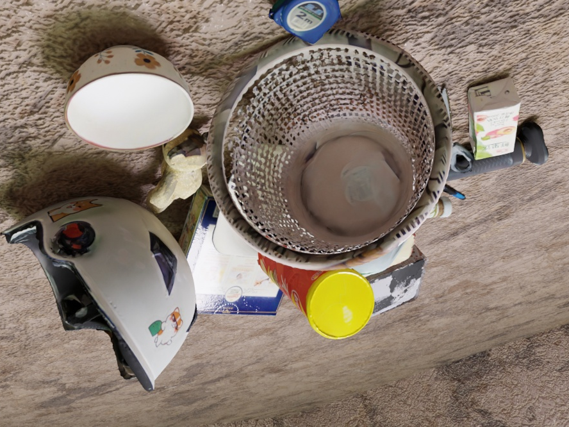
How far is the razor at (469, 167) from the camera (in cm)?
83.8
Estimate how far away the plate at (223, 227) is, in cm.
76.8
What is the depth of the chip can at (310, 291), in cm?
67.4
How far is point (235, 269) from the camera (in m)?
0.81
